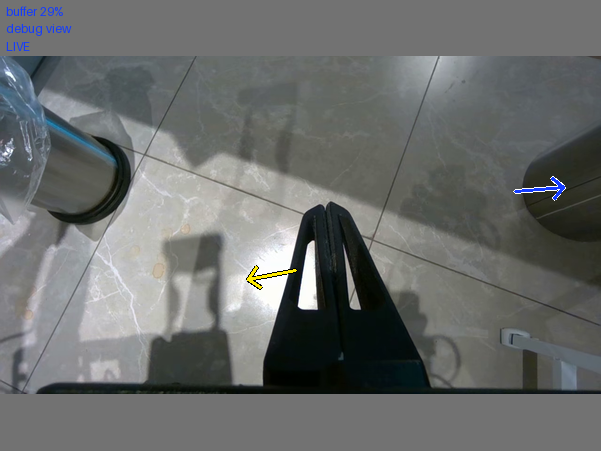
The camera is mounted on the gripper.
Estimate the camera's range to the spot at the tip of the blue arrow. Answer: Around 548mm
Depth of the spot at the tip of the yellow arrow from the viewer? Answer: Around 657mm
